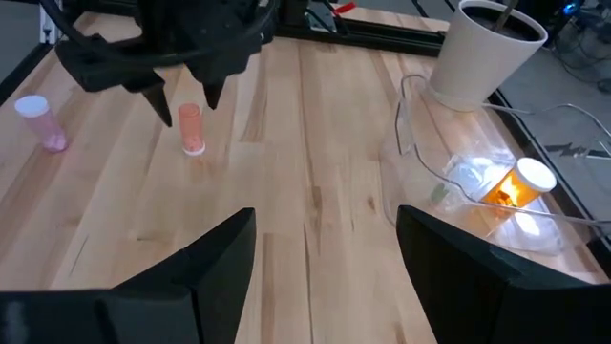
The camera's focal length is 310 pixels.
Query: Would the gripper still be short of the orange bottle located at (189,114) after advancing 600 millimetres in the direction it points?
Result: No
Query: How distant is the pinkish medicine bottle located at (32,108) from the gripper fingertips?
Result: 34.9 centimetres
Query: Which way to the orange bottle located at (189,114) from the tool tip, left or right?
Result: Left
